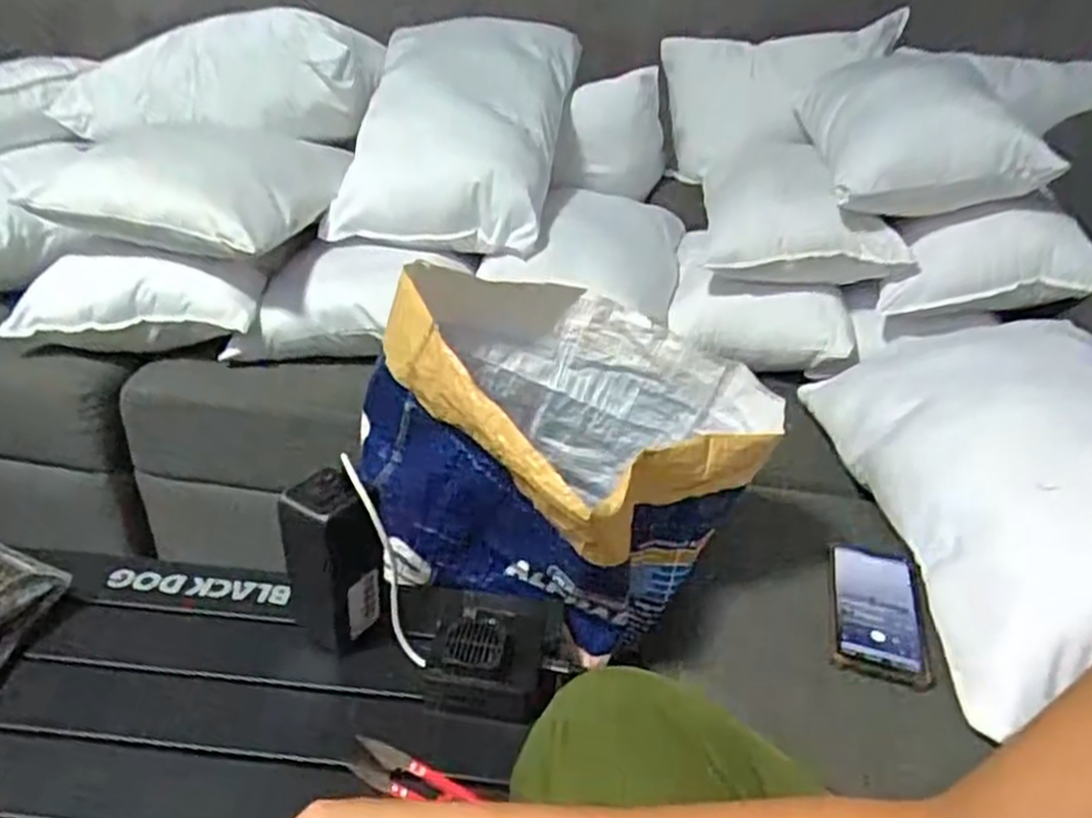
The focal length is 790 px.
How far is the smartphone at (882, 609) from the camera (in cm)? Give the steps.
Edge pixels: (883, 555), (884, 679)
True size across the line of sight: about 11.2 cm
Size in pixels = sqrt((884 - 883)^2 + (679 - 555)^2) = 124 px
Depth = focal length * true size / size in pixels = 790 * 11.2 / 124 = 71.4 cm
